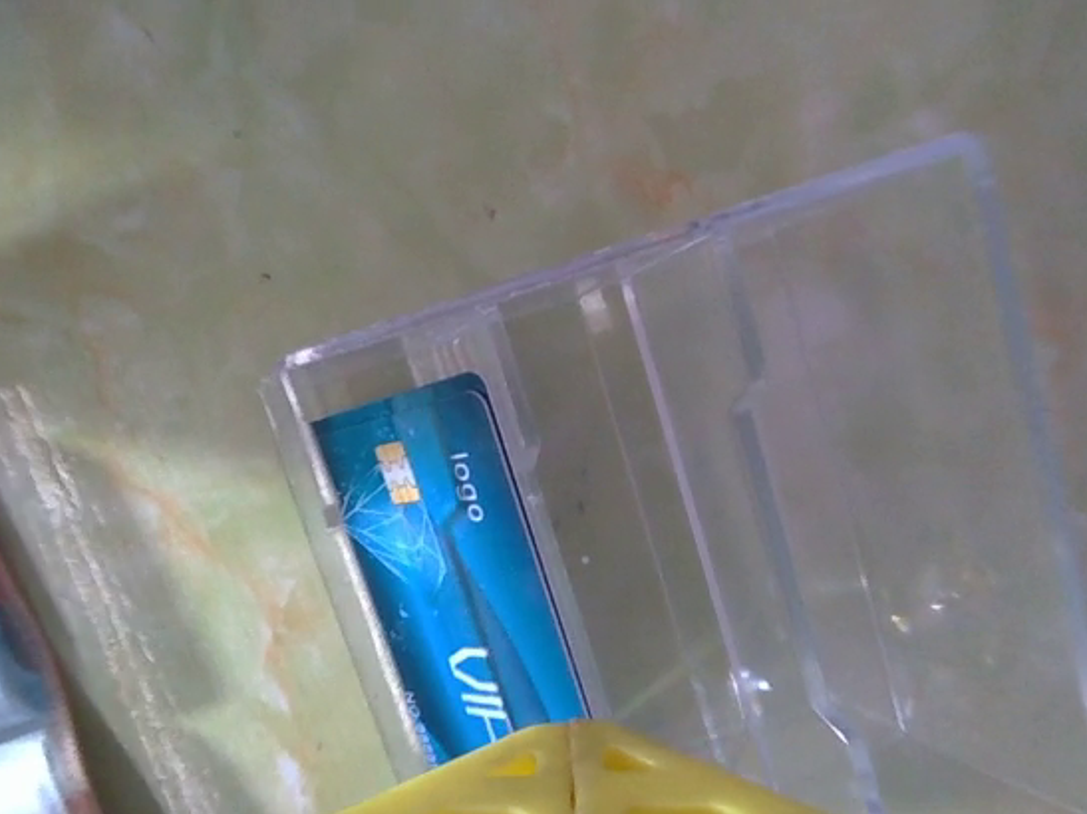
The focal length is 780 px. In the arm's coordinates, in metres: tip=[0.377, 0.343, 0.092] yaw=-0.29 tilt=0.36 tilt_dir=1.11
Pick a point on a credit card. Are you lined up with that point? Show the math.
Credit card: at (416, 457)
Going straight down, the gripper lands at: (557, 677)
Error right in the picture ≈ -0.022 m
Error up in the picture ≈ 0.035 m
Picture right, in the arm's axes = (cos(yaw), sin(yaw)) = (cos(-0.29), sin(-0.29)) = (0.958, -0.286)
Picture up, in the arm's axes = (-sin(yaw), cos(yaw)) = (0.286, 0.958)
Move = error right × picture right + error up × picture up = -0.022 × (0.958, -0.286) + 0.035 × (0.286, 0.958) = (-0.011, 0.040) m
Target = tip + move = (0.377, 0.343) + (-0.011, 0.040) = (0.366, 0.383) m
Length of the move = √((-0.011)² + 0.040²) = 0.041 m
Lined up (within 0.02 m)? 0.041 ≥ 0.02, so no
